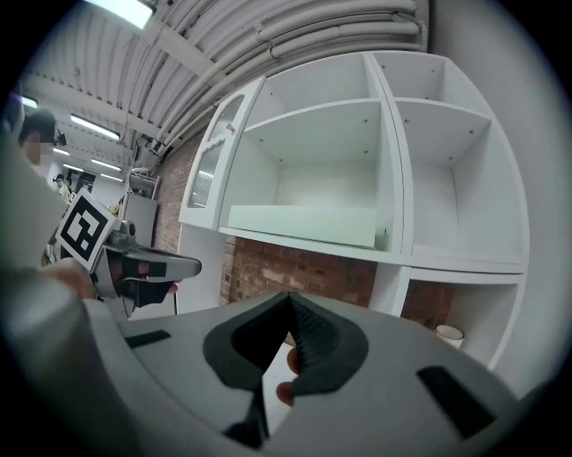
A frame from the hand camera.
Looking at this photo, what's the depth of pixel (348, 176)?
Around 17.3 inches.
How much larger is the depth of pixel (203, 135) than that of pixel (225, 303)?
Looks like 22.2 inches.
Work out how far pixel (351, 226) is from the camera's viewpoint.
Around 7.6 inches.
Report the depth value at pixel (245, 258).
27.5 inches from the camera.
